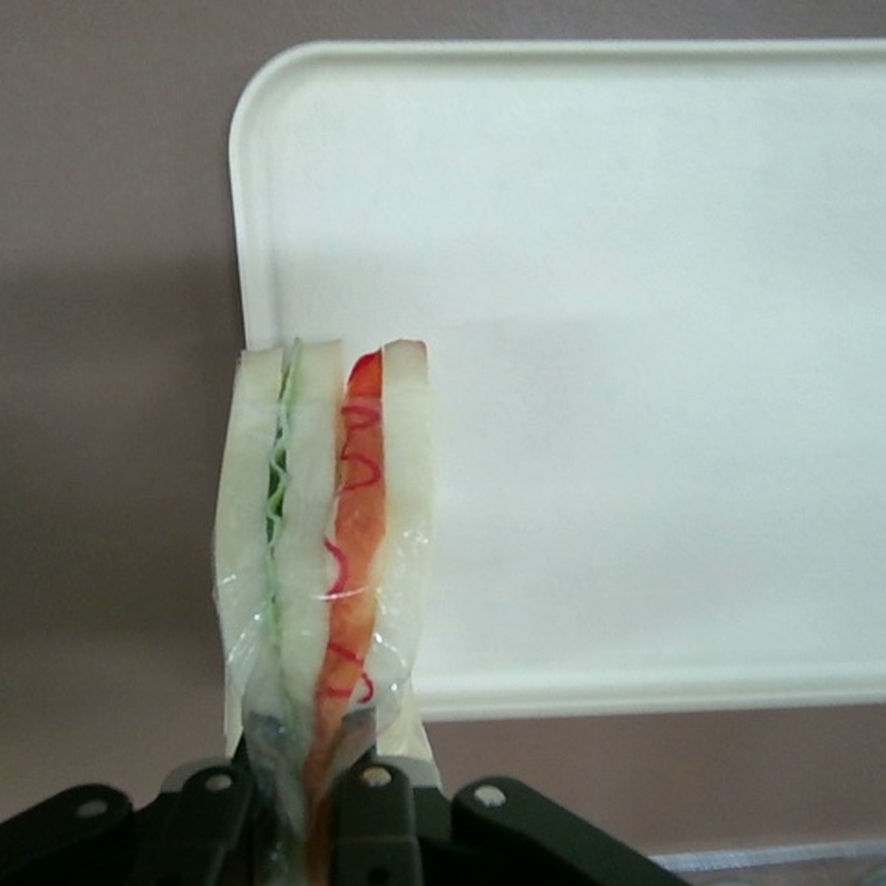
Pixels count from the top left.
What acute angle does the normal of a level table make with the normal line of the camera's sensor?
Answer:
20 deg.
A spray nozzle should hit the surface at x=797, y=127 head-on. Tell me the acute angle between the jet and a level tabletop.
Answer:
90 deg.
